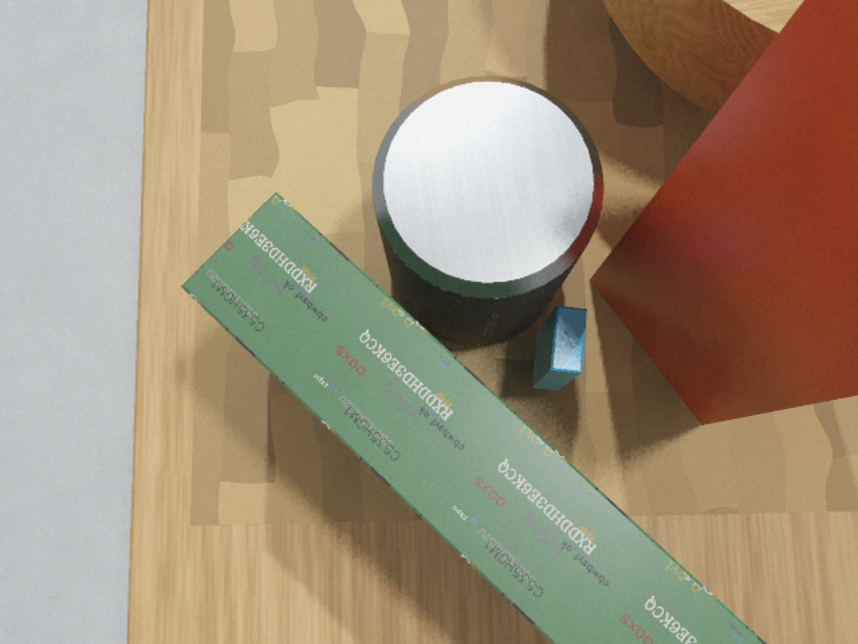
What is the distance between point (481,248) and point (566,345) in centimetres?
about 6.0 cm
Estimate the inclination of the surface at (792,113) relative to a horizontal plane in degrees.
about 90 degrees
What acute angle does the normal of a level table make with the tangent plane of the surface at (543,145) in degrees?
about 90 degrees
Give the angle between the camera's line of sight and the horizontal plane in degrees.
about 80 degrees
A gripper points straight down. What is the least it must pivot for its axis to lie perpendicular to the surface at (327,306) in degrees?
about 0 degrees
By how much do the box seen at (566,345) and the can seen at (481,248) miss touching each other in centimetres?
about 0.4 cm
